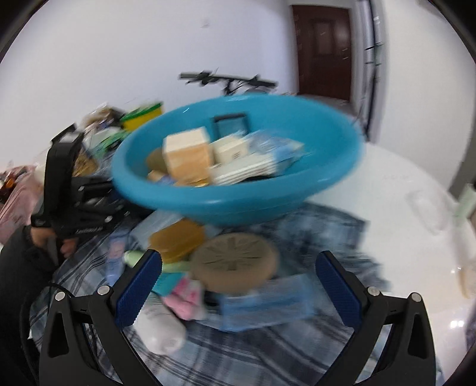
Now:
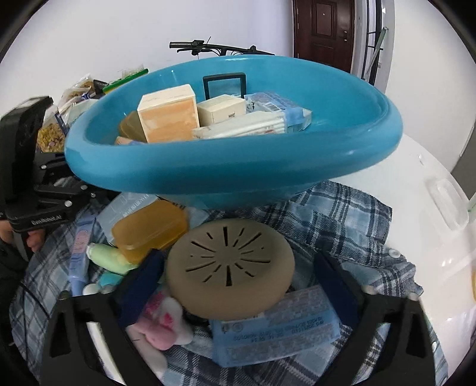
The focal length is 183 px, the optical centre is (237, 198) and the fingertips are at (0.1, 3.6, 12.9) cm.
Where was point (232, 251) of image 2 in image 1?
[236, 252]
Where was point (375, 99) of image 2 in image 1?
[346, 134]
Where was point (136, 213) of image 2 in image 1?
[167, 227]
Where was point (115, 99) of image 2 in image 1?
[141, 136]
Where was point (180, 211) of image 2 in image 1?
[200, 227]
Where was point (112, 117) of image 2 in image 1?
[141, 152]
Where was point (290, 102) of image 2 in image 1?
[283, 140]
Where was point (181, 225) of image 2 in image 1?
[201, 236]
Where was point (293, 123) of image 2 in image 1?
[285, 158]
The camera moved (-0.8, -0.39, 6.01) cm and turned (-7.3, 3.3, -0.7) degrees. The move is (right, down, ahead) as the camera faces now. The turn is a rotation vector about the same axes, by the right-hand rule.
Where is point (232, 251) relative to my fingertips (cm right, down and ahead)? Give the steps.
Same point in image 1: (236, 252)
Lens distortion: small
Without the rotation = (236, 252) rotated by (7.3, -3.3, 0.7) degrees = (225, 227)
Parallax in y = 227 - 251 = -24 px
Pixels from centre = 227 - 198 = 29 px
Depth = (focal length * move down - pixels from centre * move ahead) / parallax = (183 * (-0.39) - 29 * 6.01) / (-24) = (-71.37 - 174.29) / (-24) = -245.66 / (-24) = 10.2 cm
Right of the camera = (x - centre x) * depth / focal length = (232 - 237) * 10.2 / 183 = -0.3 cm
Down from the camera = (y - centre y) * depth / focal length = (251 - 198) * 10.2 / 183 = 3.0 cm
From the fingertips = (right, down, depth) - fingertips = (-0.3, 3.0, 10.2) - (0.1, 3.6, 12.9) = (-0.4, -0.6, -2.7) cm
Between the fingers? maybe
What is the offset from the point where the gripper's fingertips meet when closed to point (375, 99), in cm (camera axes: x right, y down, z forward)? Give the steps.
Same point in image 1: (346, 134)
Lens distortion: too large to triangulate
Estimated depth ~ 11.4 cm
Right of the camera ~ 12.9 cm
Down from the camera ~ -9.2 cm
From the fingertips = (right, down, depth) - fingertips = (12.9, -9.2, 11.4) - (0.1, 3.6, 12.9) = (12.8, -12.8, -1.5) cm
Between the fingers? no
